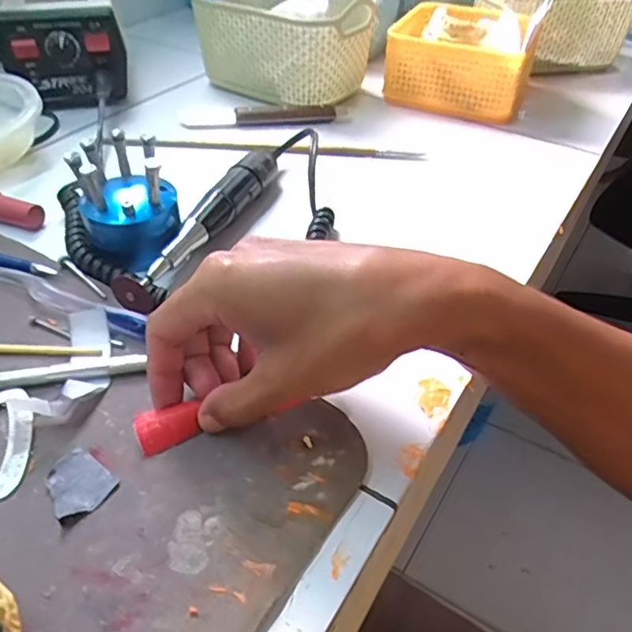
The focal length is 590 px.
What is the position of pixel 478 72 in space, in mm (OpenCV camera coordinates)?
(145, -217, 530)

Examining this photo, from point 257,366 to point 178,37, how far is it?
66.4cm

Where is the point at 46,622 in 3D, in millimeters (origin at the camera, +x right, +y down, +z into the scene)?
(-97, 110, 214)

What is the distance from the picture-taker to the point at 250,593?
22.3cm

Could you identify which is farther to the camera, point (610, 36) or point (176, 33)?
point (176, 33)

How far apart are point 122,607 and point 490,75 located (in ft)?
1.643

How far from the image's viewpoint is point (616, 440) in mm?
266

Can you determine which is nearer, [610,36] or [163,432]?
[163,432]

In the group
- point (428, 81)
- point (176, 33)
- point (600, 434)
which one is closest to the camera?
point (600, 434)

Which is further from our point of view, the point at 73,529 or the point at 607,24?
the point at 607,24

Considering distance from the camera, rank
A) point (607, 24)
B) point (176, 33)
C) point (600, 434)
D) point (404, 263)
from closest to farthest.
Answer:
1. point (404, 263)
2. point (600, 434)
3. point (607, 24)
4. point (176, 33)

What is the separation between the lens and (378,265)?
0.754 ft

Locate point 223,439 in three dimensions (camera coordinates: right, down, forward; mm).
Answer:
(-43, 57, 275)

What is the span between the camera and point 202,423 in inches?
10.77

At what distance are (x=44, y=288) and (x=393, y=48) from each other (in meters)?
0.389

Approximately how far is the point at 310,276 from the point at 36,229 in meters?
0.262

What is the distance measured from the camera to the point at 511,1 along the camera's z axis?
0.606m

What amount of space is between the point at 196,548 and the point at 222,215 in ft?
0.715

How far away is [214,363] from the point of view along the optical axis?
28.9 centimetres

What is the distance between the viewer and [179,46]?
0.756 meters

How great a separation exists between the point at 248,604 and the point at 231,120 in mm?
423

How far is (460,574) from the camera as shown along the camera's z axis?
1.008 metres

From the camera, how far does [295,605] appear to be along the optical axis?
0.224 m
